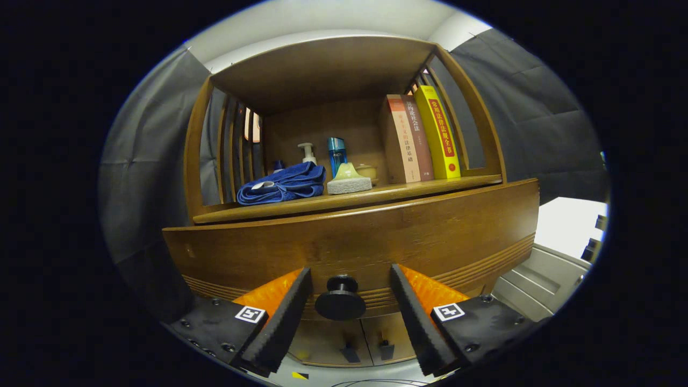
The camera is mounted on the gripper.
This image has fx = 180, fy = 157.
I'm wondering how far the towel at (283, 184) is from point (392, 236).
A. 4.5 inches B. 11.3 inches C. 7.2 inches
B. 11.3 inches
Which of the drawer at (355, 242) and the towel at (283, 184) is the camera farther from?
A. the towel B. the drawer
A. the towel
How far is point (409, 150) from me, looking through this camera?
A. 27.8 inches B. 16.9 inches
B. 16.9 inches
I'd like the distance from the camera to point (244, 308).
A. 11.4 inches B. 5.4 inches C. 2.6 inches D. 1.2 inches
C. 2.6 inches
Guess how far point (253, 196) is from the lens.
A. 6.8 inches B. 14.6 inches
B. 14.6 inches
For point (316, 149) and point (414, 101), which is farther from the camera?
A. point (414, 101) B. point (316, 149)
B. point (316, 149)
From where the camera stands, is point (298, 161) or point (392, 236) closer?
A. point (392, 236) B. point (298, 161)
A. point (392, 236)
